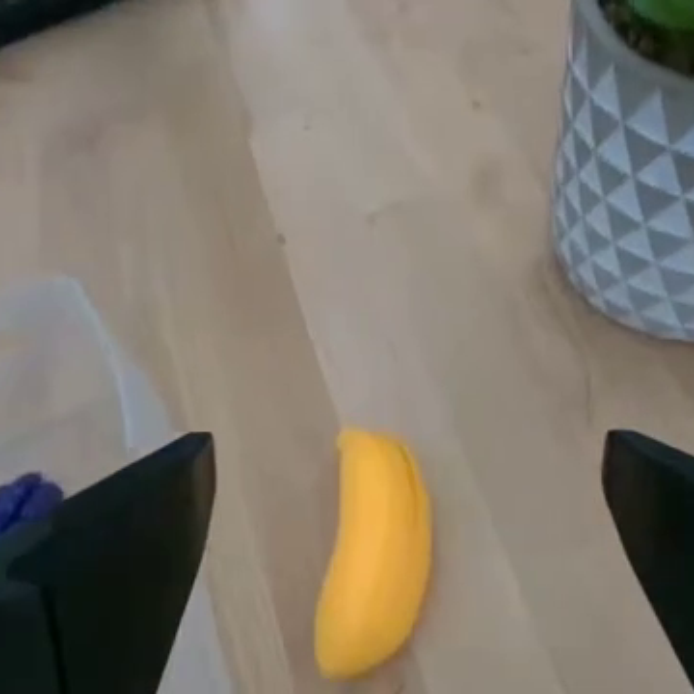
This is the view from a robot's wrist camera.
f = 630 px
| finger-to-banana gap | 0.128 m |
